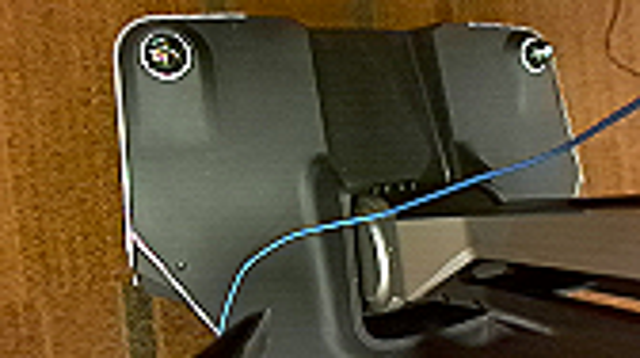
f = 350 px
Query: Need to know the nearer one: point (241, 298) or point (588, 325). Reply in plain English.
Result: Point (588, 325) is nearer the lens.
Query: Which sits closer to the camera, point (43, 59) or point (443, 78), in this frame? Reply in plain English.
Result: Looks like point (443, 78).
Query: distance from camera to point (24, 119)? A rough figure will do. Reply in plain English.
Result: Close to 23 inches.
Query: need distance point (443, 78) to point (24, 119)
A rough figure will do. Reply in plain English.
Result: My estimate is 27 inches.
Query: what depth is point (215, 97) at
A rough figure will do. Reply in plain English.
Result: Depth: 16 inches.
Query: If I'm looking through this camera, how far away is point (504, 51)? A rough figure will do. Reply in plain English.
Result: The camera is 21 inches from point (504, 51).
